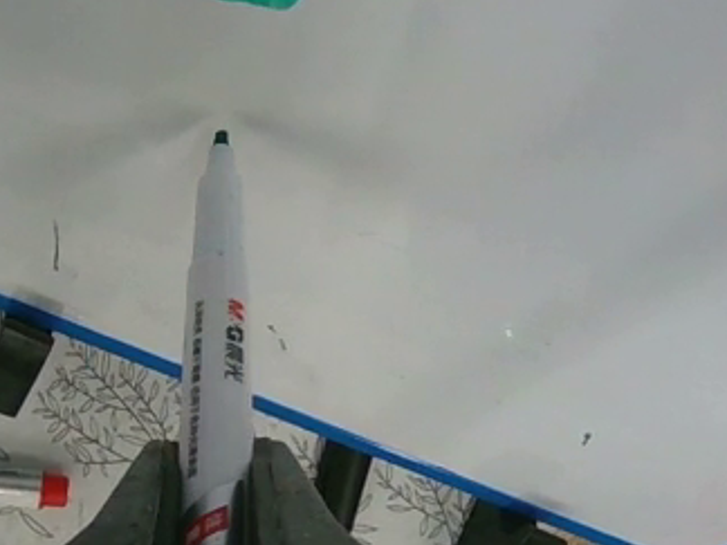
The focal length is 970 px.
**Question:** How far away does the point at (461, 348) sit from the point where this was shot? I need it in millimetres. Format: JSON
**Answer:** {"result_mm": 237}

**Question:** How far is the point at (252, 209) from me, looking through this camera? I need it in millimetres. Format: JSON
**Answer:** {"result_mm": 214}

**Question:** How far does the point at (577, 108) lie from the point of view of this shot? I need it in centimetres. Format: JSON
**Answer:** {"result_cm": 18.9}

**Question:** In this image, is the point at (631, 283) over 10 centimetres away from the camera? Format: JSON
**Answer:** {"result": true}

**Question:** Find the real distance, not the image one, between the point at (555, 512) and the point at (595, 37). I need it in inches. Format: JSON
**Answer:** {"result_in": 5.9}

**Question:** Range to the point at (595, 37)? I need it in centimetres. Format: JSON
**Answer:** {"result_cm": 17.9}

